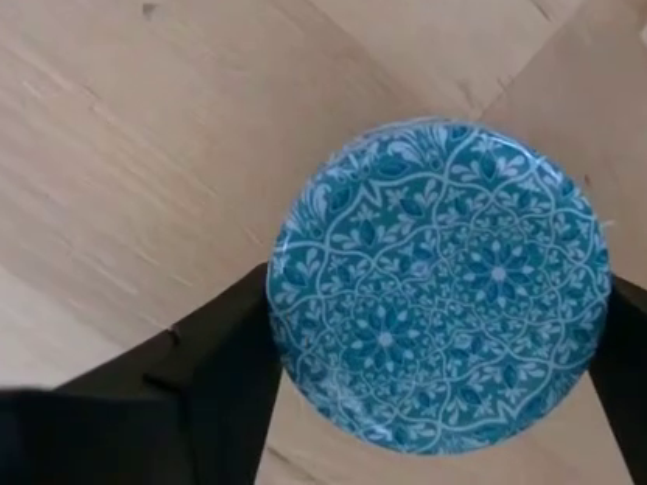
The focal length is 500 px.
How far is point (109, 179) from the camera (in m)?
0.11
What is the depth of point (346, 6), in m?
0.11
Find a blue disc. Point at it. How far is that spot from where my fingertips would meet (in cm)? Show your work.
Where the fingertips would meet: pixel (439, 290), depth: about 10.9 cm
Blue disc: pixel (439, 275), depth: about 8.3 cm
Ahead = object depth - fingertip depth = 8.3 - 10.9 = -2.6 cm
Right of the fingertips: about -0.3 cm
Down from the fingertips: about -0.7 cm
Distance = sqrt(ahead^2 + right^2 + down^2) = sqrt((-2.6)^2 + (-0.3)^2 + (-0.7)^2) = 2.7 cm
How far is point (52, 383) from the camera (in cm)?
12.4
